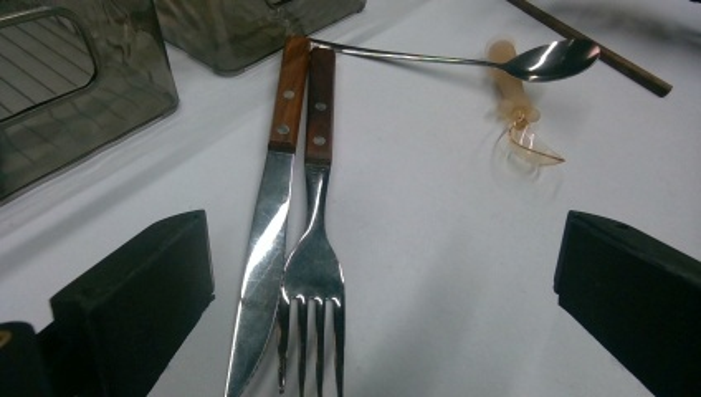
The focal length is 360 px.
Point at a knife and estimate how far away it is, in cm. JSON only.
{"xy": [253, 323], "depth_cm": 12.5}
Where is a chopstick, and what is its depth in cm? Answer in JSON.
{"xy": [634, 71], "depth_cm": 28.1}
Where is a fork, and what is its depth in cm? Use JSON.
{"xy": [313, 286], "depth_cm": 13.6}
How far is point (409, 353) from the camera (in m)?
0.128
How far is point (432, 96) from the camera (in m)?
0.229
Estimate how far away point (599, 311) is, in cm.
7.6
